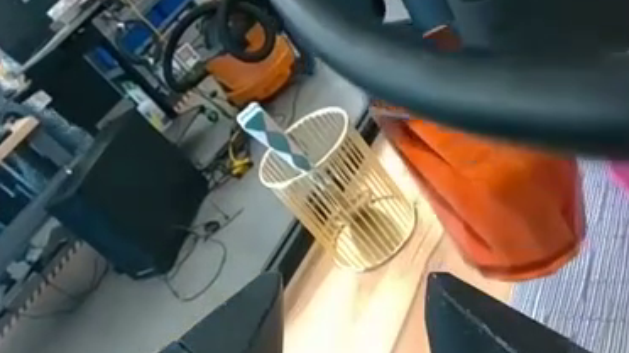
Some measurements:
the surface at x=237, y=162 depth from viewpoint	259.6 centimeters
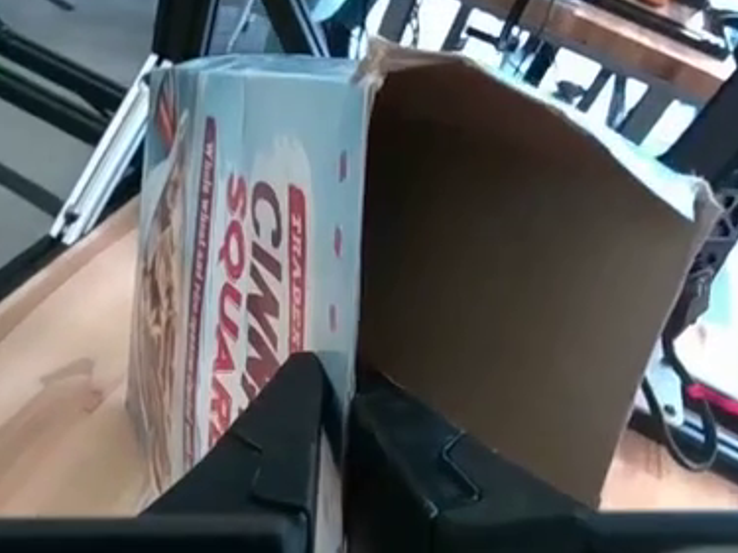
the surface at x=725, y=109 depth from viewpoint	38.9 centimeters
